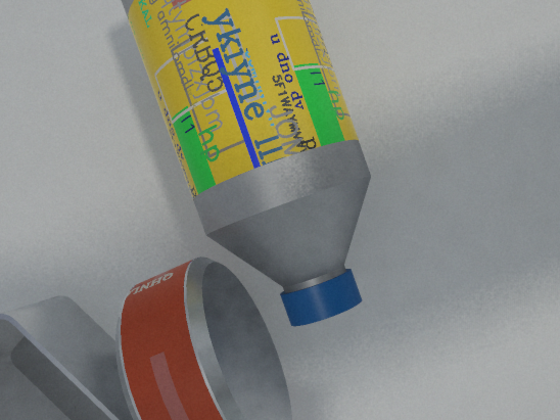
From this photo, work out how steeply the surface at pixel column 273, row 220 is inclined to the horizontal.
~36 deg

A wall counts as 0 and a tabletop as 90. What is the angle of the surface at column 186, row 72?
~67 deg

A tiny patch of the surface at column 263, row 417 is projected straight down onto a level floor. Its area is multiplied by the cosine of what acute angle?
~90 deg

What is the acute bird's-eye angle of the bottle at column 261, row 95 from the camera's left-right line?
~70 deg

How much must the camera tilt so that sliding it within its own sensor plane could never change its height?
~9 deg

